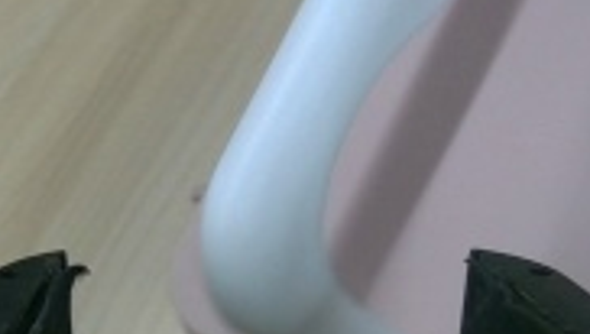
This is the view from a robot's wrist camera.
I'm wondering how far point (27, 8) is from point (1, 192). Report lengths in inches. roughly 4.6 in
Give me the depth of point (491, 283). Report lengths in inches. roughly 3.8 in
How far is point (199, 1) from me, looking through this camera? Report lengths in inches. roughly 16.3 in
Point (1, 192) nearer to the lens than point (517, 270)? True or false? false
